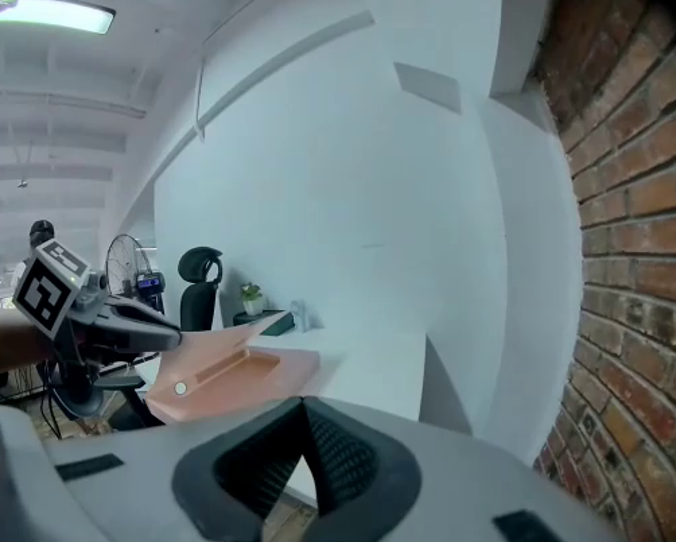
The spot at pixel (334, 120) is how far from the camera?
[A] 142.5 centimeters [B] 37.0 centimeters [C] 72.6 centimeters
C

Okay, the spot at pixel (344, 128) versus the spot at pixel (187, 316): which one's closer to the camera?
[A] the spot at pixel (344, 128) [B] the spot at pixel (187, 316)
B

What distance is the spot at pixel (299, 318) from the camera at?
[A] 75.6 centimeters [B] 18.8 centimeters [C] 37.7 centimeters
A

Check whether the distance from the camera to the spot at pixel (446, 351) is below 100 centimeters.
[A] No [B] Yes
B

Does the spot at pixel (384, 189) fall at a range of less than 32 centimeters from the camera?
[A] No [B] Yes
A

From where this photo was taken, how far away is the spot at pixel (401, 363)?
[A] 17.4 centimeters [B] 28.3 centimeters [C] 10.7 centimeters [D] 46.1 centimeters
D

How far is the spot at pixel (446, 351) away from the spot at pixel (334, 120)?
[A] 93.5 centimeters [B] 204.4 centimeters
A

